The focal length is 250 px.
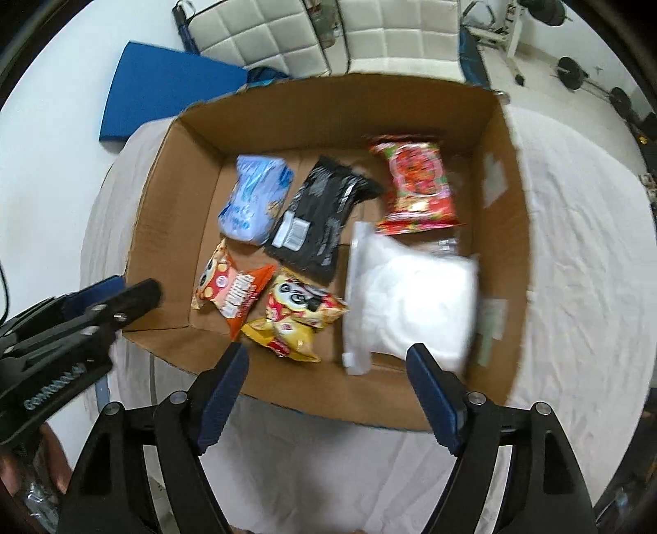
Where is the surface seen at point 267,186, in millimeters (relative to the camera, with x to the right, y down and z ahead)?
(-62, -95, 248)

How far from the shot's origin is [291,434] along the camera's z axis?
240mm

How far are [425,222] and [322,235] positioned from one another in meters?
0.10

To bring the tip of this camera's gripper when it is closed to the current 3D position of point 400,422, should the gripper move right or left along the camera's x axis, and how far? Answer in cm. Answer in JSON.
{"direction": "right", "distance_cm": 4.1}

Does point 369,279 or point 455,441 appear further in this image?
point 369,279

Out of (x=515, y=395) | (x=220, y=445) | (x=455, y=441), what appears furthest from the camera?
(x=220, y=445)

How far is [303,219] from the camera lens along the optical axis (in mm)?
253

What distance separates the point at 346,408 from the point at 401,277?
9.9 cm

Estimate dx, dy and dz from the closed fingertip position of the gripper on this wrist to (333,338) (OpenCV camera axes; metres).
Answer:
(0.005, 0.022, 0.114)

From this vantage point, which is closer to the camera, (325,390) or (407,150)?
(325,390)

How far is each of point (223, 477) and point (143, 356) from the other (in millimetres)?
215

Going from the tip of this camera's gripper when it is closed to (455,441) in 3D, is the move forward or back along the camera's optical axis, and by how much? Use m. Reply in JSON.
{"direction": "back", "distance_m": 0.072}

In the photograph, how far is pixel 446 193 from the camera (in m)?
0.20

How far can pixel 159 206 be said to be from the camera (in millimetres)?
227

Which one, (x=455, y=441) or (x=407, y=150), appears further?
(x=407, y=150)

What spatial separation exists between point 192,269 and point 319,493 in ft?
1.05

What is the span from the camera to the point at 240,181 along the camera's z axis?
242 millimetres

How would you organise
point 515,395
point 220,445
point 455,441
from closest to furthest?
point 455,441 < point 515,395 < point 220,445

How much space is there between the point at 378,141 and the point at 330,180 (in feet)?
0.21

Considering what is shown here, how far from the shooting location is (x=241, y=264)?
0.28m

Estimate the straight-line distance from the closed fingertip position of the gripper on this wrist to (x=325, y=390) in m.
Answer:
0.06

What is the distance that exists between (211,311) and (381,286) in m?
0.21

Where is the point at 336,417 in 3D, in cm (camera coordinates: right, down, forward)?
(0.5, 8.0, 13.1)

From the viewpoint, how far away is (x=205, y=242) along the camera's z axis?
0.974 feet

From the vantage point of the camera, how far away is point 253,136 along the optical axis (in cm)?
26.0

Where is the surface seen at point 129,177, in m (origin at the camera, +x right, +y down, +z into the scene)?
(-0.384, -0.196, 0.354)

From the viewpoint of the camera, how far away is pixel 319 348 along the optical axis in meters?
0.24
